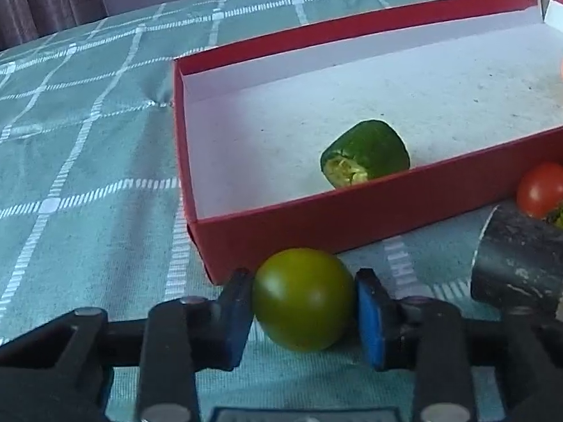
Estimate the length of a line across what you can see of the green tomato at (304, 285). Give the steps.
Physical span ≈ 3.2 cm
Endpoints: (304, 248), (304, 352)
Span in the image = 352 - 248 = 104 px
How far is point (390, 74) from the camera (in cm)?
32.0
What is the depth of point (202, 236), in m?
0.169
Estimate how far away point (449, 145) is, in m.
0.243
